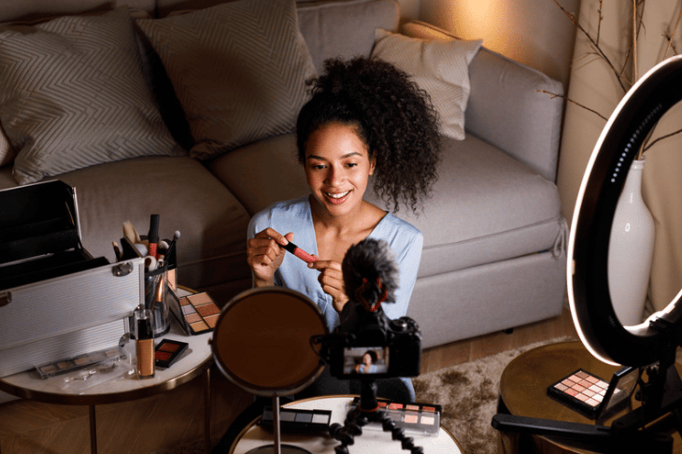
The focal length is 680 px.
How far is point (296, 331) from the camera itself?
2.54 feet

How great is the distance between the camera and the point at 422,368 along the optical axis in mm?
2039

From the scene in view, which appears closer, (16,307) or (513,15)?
(16,307)

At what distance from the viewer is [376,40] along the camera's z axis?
262cm

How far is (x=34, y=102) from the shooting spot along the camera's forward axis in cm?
200

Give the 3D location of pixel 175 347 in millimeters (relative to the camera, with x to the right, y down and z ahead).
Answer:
(-317, 231, 1303)

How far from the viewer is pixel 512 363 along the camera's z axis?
1375 millimetres

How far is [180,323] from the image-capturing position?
54.4 inches

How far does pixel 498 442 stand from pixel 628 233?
98cm

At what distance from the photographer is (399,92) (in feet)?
4.81

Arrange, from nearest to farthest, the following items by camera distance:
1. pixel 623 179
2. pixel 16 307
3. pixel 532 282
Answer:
pixel 623 179, pixel 16 307, pixel 532 282

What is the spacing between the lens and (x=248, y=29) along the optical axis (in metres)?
2.30

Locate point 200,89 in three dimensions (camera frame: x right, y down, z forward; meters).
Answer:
(-0.46, -0.45, 2.23)

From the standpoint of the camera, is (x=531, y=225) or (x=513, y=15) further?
(x=513, y=15)

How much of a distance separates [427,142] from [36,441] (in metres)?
1.22

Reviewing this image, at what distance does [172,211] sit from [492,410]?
102cm

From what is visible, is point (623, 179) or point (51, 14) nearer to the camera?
point (623, 179)

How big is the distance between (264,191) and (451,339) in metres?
0.73

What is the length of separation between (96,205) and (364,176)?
0.85m

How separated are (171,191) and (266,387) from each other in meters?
1.30

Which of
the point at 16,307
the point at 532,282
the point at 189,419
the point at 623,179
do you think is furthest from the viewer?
the point at 532,282

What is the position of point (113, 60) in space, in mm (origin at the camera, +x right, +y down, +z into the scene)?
(-717, -525, 2145)

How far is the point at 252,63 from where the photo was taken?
2.28 m
